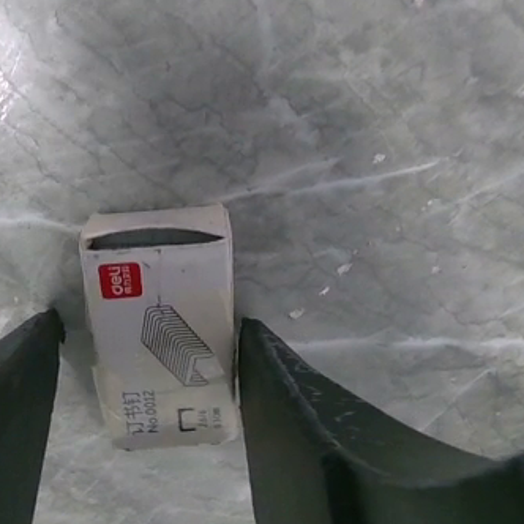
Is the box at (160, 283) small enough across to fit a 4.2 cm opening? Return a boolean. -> true
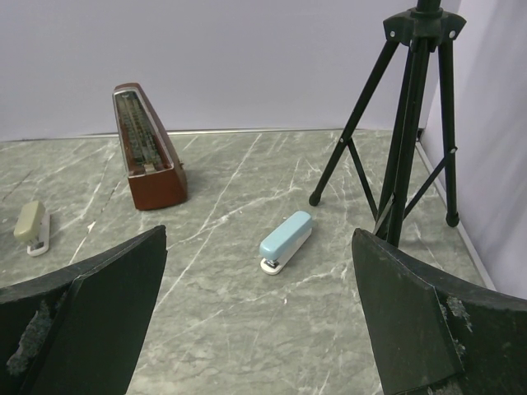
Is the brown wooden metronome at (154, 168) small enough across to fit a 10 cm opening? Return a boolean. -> true
